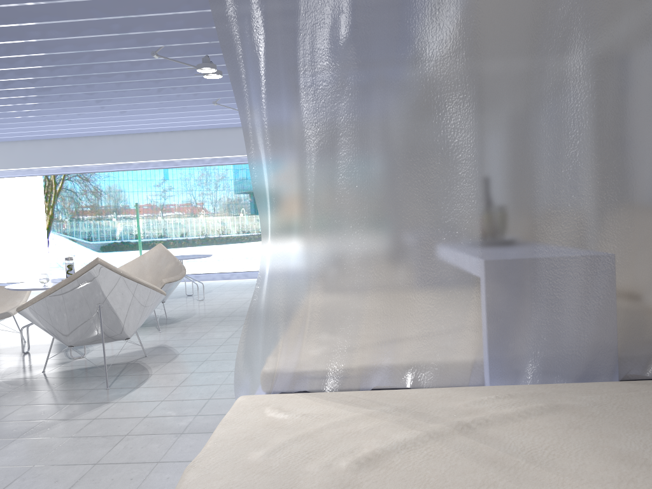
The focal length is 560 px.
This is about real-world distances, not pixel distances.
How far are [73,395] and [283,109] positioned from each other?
2269 millimetres

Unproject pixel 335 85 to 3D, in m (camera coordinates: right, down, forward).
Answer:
(0.03, -0.50, 1.76)

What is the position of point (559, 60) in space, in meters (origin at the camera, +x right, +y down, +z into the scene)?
(0.73, -0.57, 1.75)

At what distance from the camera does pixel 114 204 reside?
11.0 metres

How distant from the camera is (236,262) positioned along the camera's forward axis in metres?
10.9

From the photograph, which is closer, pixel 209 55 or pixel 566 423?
pixel 566 423

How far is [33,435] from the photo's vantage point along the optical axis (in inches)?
101

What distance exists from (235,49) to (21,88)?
5.15m

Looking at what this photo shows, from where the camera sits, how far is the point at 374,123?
1753mm

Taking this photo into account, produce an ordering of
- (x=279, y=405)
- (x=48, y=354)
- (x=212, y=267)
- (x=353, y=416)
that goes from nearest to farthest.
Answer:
(x=353, y=416)
(x=279, y=405)
(x=48, y=354)
(x=212, y=267)

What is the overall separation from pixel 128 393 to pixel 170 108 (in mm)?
5324

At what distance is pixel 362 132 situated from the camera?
1.76 meters

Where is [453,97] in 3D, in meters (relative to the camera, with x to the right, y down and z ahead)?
(0.39, -0.45, 1.74)

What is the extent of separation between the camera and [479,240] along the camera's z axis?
172cm

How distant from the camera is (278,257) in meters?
1.77

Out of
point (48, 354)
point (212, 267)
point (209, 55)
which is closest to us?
point (48, 354)

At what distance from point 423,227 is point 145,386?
7.12 feet

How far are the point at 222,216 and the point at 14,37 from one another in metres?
6.52

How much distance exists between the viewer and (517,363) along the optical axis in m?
1.80

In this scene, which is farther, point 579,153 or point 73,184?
point 73,184

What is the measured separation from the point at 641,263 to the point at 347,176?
0.94 m

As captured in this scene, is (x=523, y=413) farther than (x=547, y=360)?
No

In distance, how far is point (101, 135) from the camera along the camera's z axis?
359 inches
